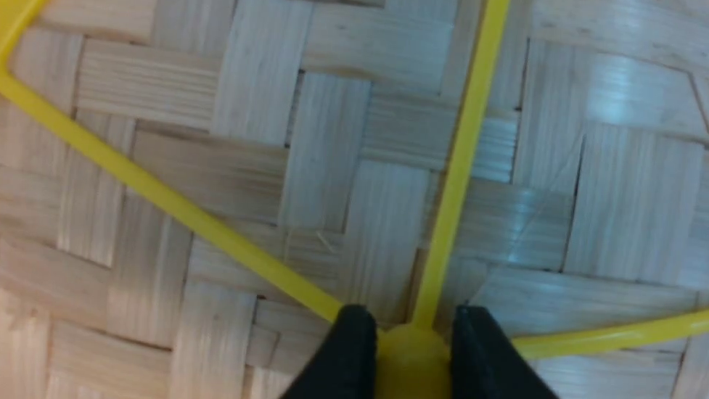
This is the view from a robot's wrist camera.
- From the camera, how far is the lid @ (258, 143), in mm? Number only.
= 125
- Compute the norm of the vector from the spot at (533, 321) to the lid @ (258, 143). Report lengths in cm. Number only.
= 6.1
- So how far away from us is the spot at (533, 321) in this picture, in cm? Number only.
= 11.8
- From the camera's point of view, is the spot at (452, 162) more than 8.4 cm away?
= yes
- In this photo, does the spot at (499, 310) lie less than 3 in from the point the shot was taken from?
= no
